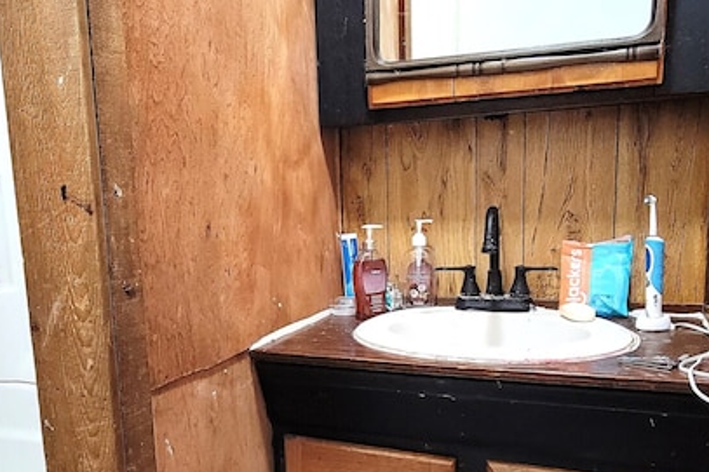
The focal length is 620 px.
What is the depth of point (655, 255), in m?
1.304
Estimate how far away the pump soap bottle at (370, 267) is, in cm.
152.4
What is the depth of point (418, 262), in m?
1.580
